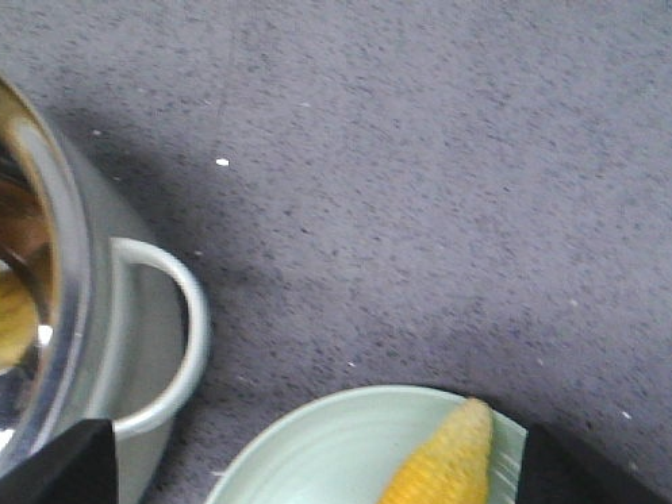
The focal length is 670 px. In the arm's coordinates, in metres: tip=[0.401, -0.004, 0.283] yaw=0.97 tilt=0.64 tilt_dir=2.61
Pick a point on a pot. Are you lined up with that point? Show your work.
Pot: at (91, 338)
Where the gripper would land if lowered vertically: (329, 490)
Offset right in the image: about -0.076 m
Offset up in the image: about 0.046 m
Image right, in the arm's axes = (cos(yaw), sin(yaw)) = (cos(0.97), sin(0.97)) = (0.565, 0.825)
Image up, in the arm's axes = (-sin(yaw), cos(yaw)) = (-0.825, 0.565)
Move = offset right * image right + offset up * image up = -0.076 * (0.565, 0.825) + 0.046 * (-0.825, 0.565) = (-0.081, -0.037) m
New position = tip + move = (0.401, -0.004) + (-0.081, -0.037) = (0.320, -0.041) m
Distance to move = sqrt((-0.081)^2 + (-0.037)^2) = 0.089 m
Lined up (within 0.02 m)? 0.089 >= 0.02, so no
